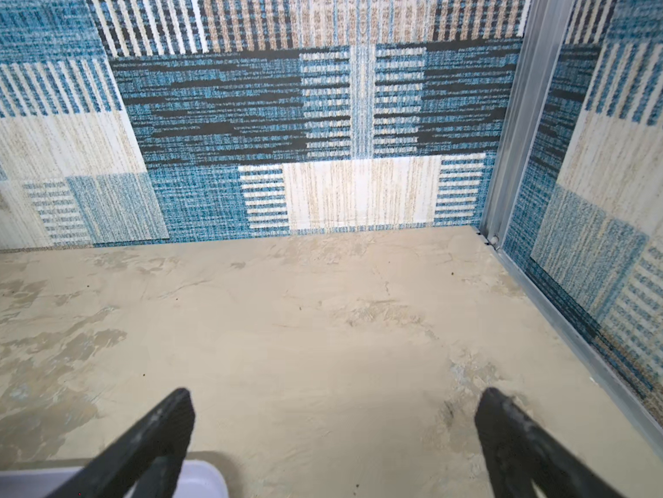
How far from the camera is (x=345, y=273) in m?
0.398

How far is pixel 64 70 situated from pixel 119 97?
0.218 feet

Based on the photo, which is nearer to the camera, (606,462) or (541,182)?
(606,462)

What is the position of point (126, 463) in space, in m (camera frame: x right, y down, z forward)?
(-0.046, 0.045, 0.067)

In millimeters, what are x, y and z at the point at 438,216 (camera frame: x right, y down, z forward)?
(188, -54, 508)

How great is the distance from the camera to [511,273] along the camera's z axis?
38.2cm

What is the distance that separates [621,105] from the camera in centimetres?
28.4

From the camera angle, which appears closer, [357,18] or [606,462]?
[606,462]

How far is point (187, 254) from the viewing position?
1.492 ft

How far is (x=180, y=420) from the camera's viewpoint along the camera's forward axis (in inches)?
3.55

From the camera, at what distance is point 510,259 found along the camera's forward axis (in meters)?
0.484

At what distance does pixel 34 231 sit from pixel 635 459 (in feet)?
2.617

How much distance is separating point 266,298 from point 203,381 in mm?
112

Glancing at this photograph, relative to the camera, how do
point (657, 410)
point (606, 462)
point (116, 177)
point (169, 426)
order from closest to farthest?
point (169, 426) → point (606, 462) → point (657, 410) → point (116, 177)

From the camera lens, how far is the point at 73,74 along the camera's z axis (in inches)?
15.41

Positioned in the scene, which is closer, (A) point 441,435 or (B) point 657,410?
(A) point 441,435

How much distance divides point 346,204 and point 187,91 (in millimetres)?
279

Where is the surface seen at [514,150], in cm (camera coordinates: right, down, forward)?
(27.7, -13.9, 43.2)

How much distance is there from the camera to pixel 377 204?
49.5 cm

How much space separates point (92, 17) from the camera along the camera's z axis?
361 millimetres

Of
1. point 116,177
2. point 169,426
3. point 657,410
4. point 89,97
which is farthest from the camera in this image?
point 116,177

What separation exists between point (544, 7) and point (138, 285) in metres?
0.623

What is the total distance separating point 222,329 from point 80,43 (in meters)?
0.390
